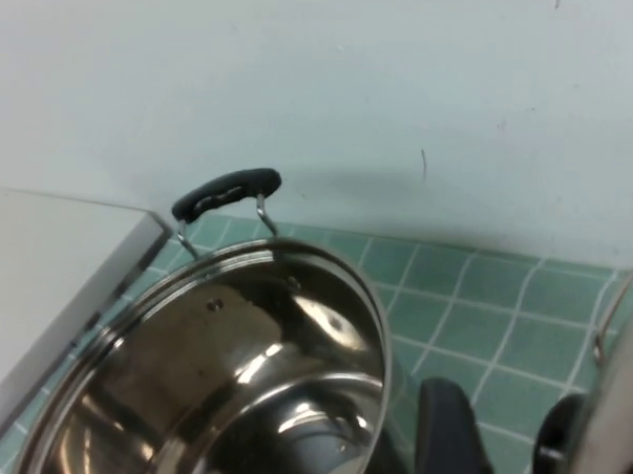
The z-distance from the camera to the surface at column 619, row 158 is 34.2 centimetres.
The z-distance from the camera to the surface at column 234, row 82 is 48.6 centimetres.
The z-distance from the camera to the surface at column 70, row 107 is 66.8 centimetres.
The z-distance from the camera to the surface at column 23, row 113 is 74.9 centimetres.
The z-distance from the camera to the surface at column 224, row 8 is 42.6 centimetres.
